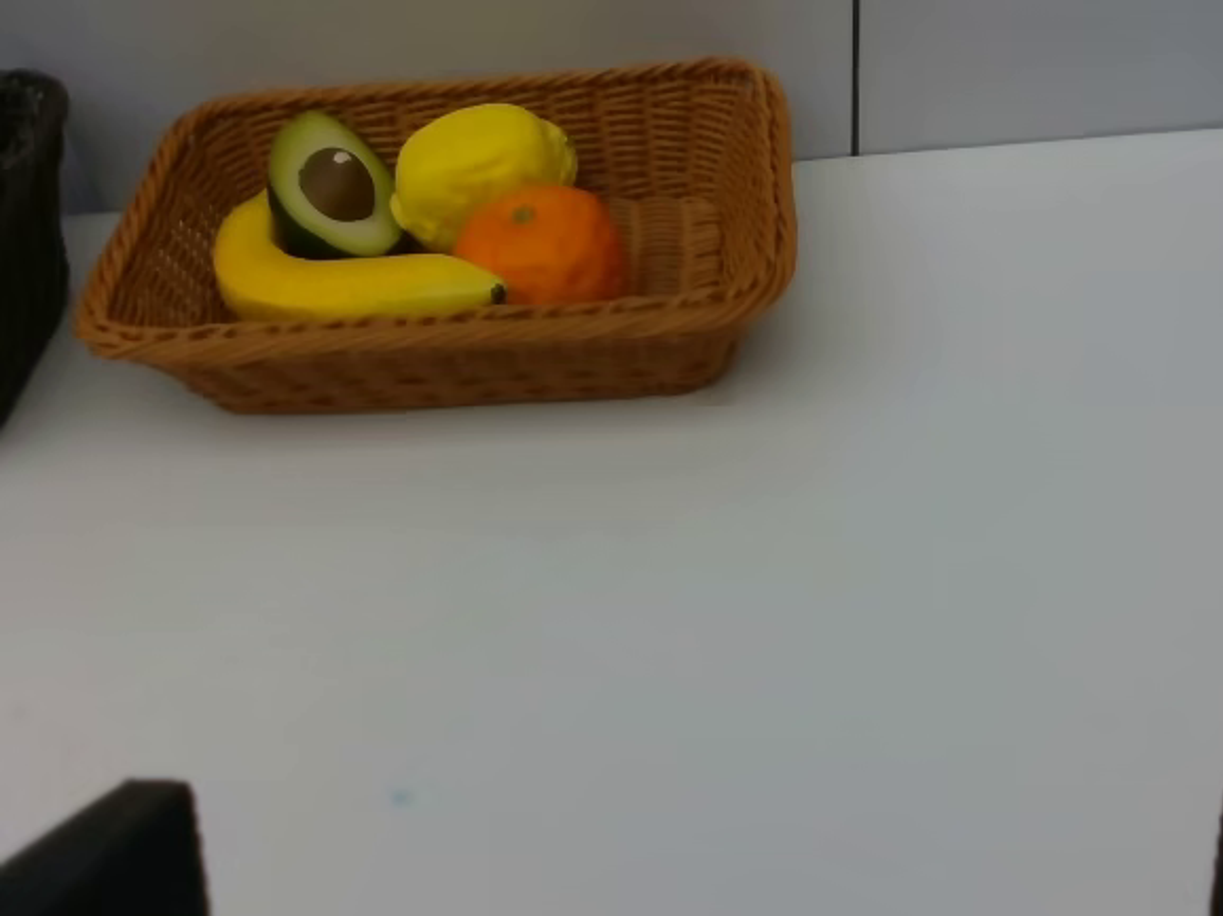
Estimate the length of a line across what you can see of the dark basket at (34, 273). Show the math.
True size ≈ 14.1 cm
Edge pixels: (33, 72), (33, 369)
Size in pixels = 369 - 72 = 297 px
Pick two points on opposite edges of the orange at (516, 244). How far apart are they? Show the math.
True size ≈ 6.9 cm
Edge pixels: (458, 244), (621, 244)
Size in pixels = 621 - 458 = 163 px
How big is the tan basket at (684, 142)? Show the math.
True size ≈ 29.7 cm
Edge pixels: (93, 270), (794, 219)
Size in pixels = √((794 - 93)² + (270 - 219)²) = 703 px
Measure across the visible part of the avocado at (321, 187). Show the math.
True size ≈ 5.6 cm
Edge pixels: (270, 197), (390, 174)
Size in pixels = √((390 - 270)² + (197 - 174)²) = 122 px
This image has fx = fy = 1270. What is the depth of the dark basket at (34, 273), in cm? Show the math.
Depth = focal length · true size / size in pixels = 1270 · 14.1 / 297 = 60.3 cm
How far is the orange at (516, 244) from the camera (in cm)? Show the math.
Depth = focal length · true size / size in pixels = 1270 · 6.9 / 163 = 53.8 cm
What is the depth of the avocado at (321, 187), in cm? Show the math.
Depth = focal length · true size / size in pixels = 1270 · 5.6 / 122 = 58.3 cm
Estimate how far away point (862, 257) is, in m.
0.617
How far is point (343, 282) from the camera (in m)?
0.541
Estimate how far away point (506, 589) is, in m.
0.498
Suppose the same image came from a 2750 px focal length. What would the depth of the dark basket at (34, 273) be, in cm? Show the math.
Depth = focal length · true size / size in pixels = 2750 · 14.1 / 297 = 130.6 cm
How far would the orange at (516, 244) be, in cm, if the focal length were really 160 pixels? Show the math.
Depth = focal length · true size / size in pixels = 160 · 6.9 / 163 = 6.8 cm
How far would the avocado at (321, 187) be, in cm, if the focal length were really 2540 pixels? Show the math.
Depth = focal length · true size / size in pixels = 2540 · 5.6 / 122 = 116.6 cm
